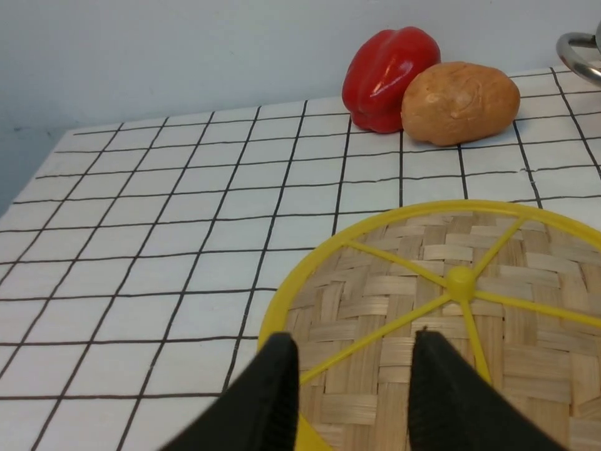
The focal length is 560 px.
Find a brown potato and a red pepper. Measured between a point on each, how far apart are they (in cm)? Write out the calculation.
Brown potato: at (461, 103), depth ≈ 42.0 cm
Red pepper: at (386, 75), depth ≈ 45.4 cm
Difference in the image plane ≈ 6.1 cm
Depth difference = 45.4 − 42.0 = 3.4 cm
Distance = √(difference in the image plane² + depth difference²) = √(6.1² + 3.4²) = 7.0 cm
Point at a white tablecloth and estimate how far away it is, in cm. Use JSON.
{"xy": [145, 232], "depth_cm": 42.3}
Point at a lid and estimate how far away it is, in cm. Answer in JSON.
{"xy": [539, 369], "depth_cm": 25.3}
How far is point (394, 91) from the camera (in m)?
0.455
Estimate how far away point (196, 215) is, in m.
0.431
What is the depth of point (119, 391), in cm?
31.2
